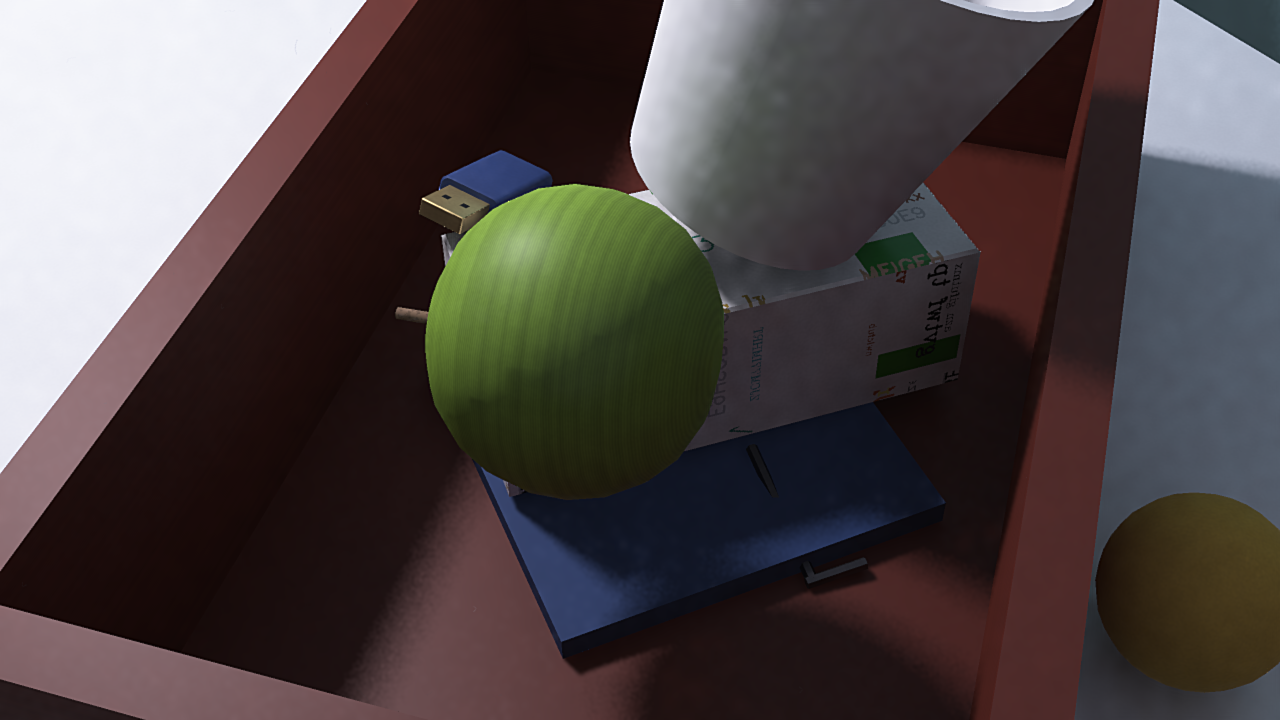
**Estimate the camera's range to the spot at pixel (798, 527).**
Close to 35.8 centimeters.

**Any idea how far the ball seen at (1193, 592) is from the USB stick seen at (481, 190)?**
About 18.4 centimeters apart.

**Tell me the distance between the camera and the ball seen at (1193, 592).**
31.0 centimeters, roughly.

**How far is the spot at pixel (78, 532) from me, looking through this camera?**
Maybe 29.4 centimeters.

**Quick one: depth of the USB stick seen at (481, 190)?**
About 36.7 centimeters from the camera.

**Is the spot at pixel (961, 203) further away from the camera than the spot at pixel (523, 592)?**
yes

**Give an estimate of the distance between the spot at pixel (1122, 13) and the spot at pixel (1003, 253).**
7.6 centimeters or so.

**Can you tell how much farther the camera is from the spot at pixel (1122, 13) than from the spot at pixel (167, 575)?**
5.9 centimeters more distance.

